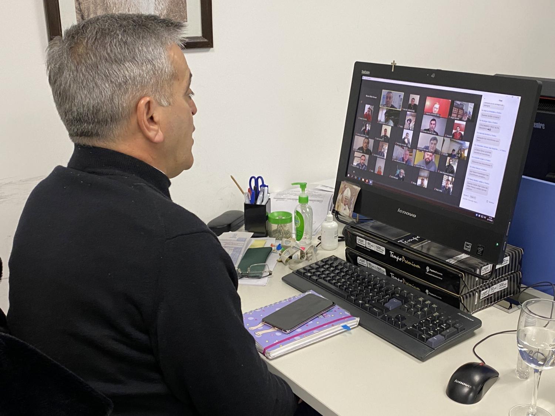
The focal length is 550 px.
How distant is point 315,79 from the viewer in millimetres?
2209

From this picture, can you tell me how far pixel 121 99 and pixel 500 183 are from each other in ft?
2.75

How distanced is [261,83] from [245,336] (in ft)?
4.24

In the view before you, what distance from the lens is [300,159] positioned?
227 cm

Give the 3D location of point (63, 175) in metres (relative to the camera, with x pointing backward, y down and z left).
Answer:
(-1.01, -0.06, 0.40)

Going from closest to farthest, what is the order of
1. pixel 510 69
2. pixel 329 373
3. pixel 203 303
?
pixel 203 303 < pixel 329 373 < pixel 510 69

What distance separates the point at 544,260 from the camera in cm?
141

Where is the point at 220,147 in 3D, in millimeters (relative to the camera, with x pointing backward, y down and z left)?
(-2037, -225, 212)

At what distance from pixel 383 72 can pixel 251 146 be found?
2.46 ft

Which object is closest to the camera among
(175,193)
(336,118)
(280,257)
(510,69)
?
(280,257)

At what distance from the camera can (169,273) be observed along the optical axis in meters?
0.90

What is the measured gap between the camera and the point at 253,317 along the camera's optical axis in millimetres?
1304

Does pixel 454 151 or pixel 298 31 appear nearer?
pixel 454 151

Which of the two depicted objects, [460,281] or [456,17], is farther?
[456,17]

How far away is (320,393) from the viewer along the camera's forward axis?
1.05 m

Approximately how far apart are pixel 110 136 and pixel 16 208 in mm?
816

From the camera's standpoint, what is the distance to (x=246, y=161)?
212cm

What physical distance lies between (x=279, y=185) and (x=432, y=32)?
104 cm

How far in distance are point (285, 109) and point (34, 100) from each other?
36.7 inches

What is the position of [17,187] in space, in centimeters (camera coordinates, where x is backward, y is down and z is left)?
(-165, -6, 78)

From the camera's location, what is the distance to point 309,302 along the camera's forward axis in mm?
1351

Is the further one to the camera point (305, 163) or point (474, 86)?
point (305, 163)

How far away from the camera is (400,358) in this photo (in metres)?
1.16
